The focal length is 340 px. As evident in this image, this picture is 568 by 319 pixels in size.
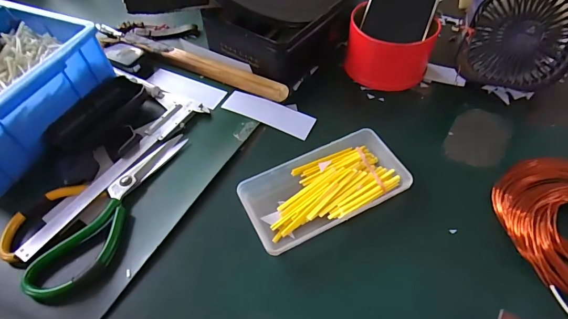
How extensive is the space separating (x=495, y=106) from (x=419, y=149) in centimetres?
12.4

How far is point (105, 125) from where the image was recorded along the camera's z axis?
40.0cm

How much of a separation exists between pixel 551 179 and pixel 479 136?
79 millimetres

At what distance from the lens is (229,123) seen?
0.400 meters

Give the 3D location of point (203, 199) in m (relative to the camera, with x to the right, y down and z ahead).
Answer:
(-0.080, 0.039, 0.343)

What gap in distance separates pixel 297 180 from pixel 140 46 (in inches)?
11.88

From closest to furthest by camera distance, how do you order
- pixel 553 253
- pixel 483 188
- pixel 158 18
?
pixel 553 253 < pixel 483 188 < pixel 158 18

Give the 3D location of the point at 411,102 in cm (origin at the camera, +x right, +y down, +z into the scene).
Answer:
(15.3, -6.8, 41.4)

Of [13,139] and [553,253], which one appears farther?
[13,139]

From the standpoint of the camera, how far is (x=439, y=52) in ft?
1.583

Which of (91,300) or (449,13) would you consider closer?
(91,300)

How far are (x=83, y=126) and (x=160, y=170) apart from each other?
11.3 centimetres

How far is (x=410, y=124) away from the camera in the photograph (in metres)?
0.394

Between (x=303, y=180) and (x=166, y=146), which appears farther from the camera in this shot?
(x=166, y=146)

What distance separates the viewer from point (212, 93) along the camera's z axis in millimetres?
429

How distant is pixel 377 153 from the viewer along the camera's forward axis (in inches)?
14.16

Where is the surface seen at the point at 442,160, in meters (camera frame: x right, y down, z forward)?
(0.163, 0.001, 0.356)

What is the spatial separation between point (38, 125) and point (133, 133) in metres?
0.098

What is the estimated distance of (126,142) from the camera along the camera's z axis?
14.77 inches

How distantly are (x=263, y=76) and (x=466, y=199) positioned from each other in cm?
25.8

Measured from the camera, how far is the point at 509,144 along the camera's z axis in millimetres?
374

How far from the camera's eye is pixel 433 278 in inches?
11.86

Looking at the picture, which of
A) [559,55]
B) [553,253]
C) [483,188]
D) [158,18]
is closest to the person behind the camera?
[553,253]
